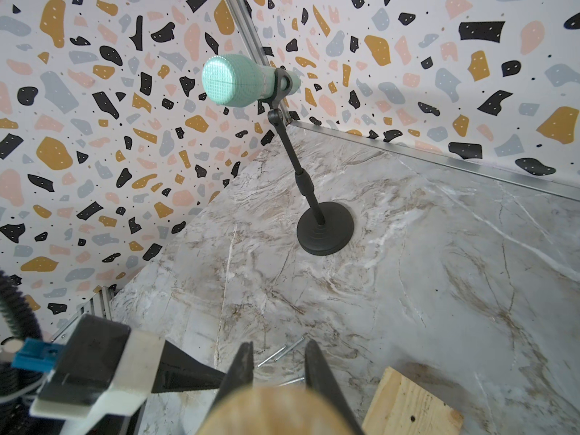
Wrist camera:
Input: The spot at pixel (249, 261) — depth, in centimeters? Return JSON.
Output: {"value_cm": 52.8}
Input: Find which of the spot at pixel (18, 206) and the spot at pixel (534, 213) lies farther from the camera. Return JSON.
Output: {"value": "spot at pixel (18, 206)"}
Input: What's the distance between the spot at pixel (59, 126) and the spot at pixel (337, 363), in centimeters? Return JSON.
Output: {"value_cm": 69.3}
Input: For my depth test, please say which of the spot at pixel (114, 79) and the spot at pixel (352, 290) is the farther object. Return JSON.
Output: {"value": "spot at pixel (114, 79)"}
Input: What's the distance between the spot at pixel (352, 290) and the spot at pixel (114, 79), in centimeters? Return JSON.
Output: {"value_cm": 65.1}
